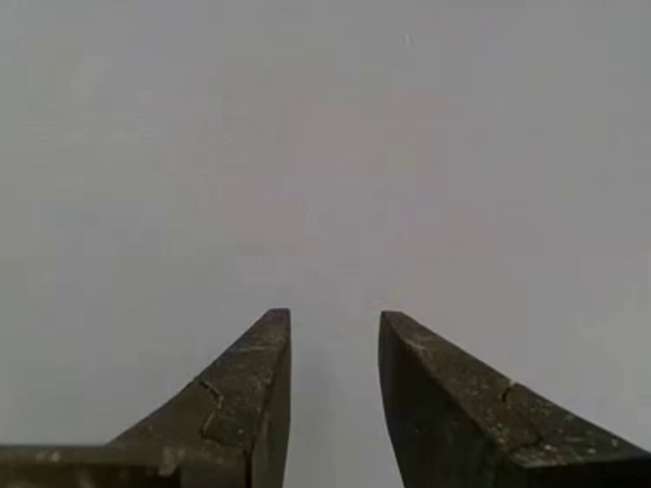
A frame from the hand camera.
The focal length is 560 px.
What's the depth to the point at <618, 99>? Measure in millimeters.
about 157 millimeters

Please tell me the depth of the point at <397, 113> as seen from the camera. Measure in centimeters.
about 14 centimeters

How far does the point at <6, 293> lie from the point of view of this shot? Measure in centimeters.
about 10 centimeters

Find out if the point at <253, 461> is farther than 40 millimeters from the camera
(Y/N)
Y

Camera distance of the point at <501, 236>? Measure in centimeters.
about 14 centimeters

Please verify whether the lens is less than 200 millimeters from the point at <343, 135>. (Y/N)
Y

